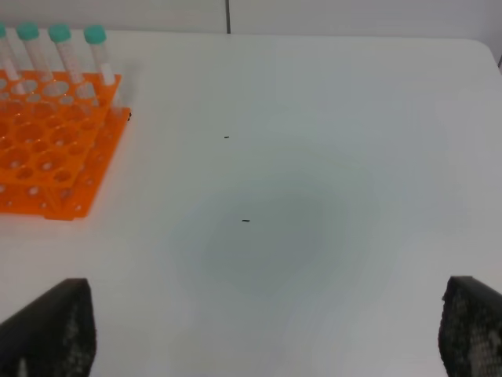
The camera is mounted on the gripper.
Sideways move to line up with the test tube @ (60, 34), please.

Left by 19.3 cm

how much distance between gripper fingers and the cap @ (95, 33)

About 43.4 cm

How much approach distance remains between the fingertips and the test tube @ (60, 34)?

About 40.3 cm

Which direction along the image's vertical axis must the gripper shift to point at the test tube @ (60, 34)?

Up

